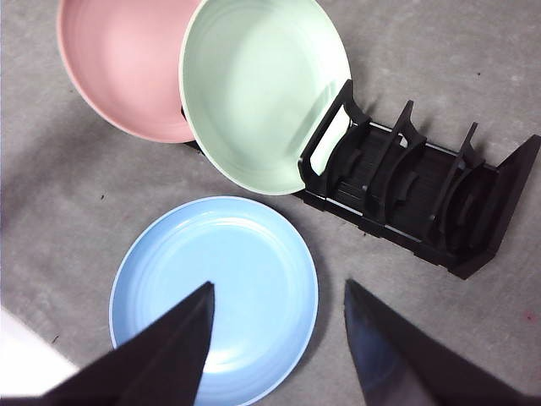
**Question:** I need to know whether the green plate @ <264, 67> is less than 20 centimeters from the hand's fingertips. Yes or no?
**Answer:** No

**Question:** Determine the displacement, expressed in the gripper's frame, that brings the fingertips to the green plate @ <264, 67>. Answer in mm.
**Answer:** Left: 13 millimeters; up: 59 millimeters; forward: 302 millimeters

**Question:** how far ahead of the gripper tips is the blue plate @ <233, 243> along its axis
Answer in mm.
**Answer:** 249 millimeters

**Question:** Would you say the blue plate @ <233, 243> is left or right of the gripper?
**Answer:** Left

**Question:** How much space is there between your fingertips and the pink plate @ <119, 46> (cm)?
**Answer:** 35.4 centimeters

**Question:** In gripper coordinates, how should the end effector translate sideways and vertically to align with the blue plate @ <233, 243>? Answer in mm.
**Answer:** Left: 46 millimeters; down: 111 millimeters

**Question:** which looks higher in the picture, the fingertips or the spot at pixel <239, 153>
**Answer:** The spot at pixel <239, 153>

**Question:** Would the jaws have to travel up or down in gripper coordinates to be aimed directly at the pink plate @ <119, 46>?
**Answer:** Up

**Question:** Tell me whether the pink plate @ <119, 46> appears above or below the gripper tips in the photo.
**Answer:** Above

